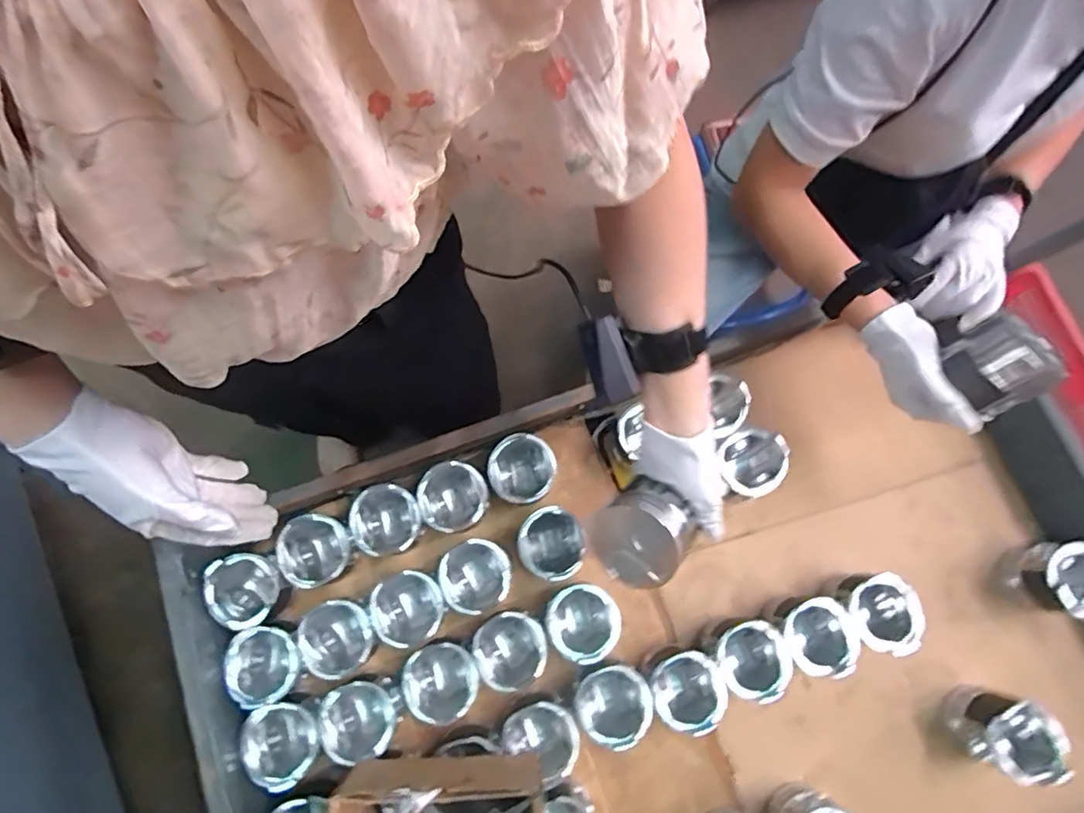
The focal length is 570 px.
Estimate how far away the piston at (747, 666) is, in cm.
67.2
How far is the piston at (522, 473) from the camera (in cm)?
72.8
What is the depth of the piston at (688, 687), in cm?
66.8
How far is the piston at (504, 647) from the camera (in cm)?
67.8
